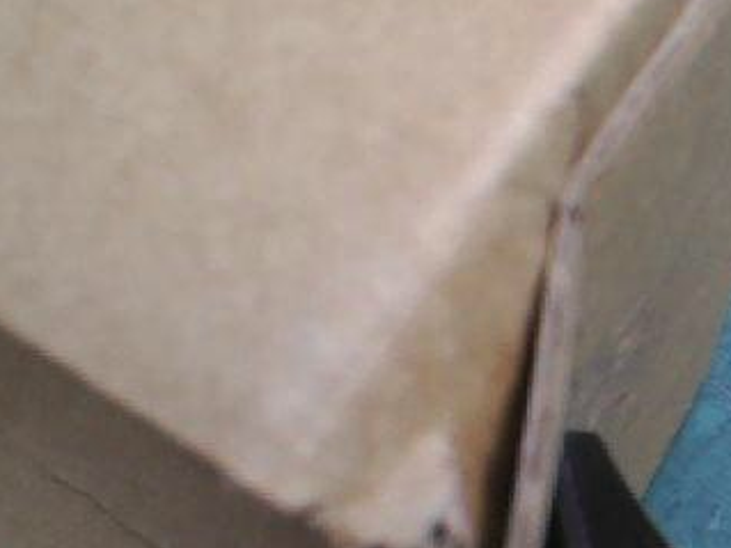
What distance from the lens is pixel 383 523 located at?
83 millimetres

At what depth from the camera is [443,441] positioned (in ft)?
0.28

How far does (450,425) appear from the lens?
0.09 meters

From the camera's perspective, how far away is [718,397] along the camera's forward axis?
252 millimetres

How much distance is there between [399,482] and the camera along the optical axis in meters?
0.08

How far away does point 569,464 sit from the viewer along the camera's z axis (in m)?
0.11
